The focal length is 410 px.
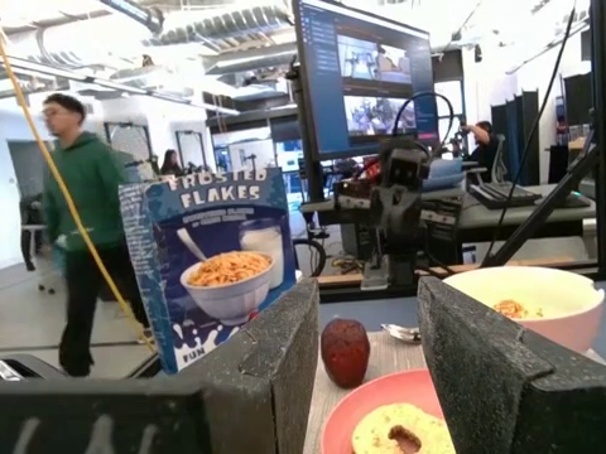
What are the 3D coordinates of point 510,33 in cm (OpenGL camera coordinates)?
(250.3, 233.6, -472.6)

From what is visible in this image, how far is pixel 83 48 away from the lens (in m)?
4.457

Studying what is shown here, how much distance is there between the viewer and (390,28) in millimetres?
1226

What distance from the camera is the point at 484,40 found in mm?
4823

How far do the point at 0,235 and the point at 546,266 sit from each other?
6258mm

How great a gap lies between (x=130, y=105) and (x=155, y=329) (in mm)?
5233

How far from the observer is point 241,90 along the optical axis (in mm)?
5281

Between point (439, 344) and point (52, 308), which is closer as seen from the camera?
point (439, 344)

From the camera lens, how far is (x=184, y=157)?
5205 millimetres

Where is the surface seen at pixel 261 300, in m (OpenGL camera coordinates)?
(-0.056, -0.103, -0.577)

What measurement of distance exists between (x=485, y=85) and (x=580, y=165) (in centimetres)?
489.1

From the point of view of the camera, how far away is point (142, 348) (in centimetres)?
276.7

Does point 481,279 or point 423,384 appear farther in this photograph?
point 481,279

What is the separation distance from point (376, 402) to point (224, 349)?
1.267 ft

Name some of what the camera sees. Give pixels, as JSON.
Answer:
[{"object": "person", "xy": [92, 186]}]

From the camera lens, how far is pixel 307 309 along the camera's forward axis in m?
0.086

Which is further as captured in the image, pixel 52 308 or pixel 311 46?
pixel 52 308

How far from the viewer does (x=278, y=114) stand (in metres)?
5.127
